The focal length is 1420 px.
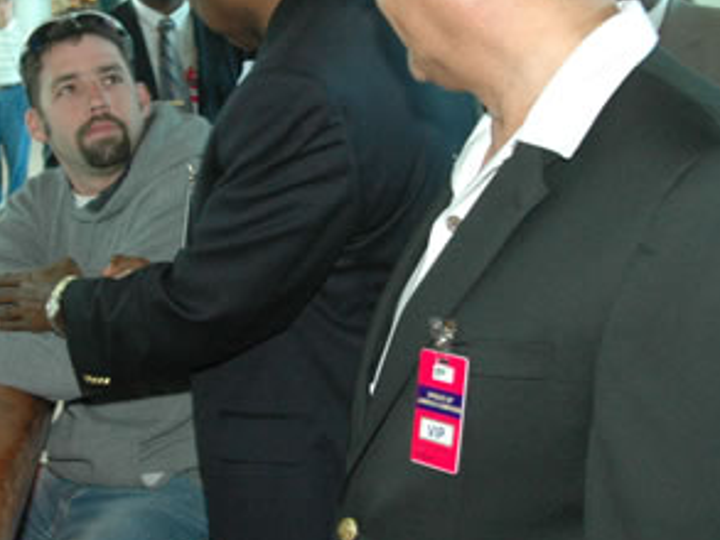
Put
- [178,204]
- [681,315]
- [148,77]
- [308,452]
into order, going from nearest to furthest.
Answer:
[681,315] < [308,452] < [178,204] < [148,77]

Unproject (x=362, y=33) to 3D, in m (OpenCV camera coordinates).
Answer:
(0.00, -0.36, 2.12)

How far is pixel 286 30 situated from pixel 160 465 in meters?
0.83

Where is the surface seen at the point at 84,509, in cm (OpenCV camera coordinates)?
(-49, 42, 251)

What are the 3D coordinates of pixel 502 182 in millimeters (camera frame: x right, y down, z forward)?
(129, -80, 1299)

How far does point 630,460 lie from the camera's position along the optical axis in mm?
1179

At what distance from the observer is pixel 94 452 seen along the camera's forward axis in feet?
8.28

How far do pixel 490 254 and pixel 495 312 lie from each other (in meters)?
0.05

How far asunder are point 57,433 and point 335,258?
80cm

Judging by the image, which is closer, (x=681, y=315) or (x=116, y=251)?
(x=681, y=315)

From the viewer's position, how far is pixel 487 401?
126 centimetres

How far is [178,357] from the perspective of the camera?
212 cm

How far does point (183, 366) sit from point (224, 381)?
0.08 m

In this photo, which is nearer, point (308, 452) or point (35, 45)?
point (308, 452)

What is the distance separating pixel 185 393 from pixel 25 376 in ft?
1.05

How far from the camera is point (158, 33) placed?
17.9 feet

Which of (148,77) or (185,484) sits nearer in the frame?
(185,484)

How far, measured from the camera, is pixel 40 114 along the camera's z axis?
284cm

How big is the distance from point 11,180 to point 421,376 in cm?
1022

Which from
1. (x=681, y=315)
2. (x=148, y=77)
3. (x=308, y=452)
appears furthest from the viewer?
(x=148, y=77)

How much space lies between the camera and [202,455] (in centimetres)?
221

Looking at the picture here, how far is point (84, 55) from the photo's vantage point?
277 centimetres

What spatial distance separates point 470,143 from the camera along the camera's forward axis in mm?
1504
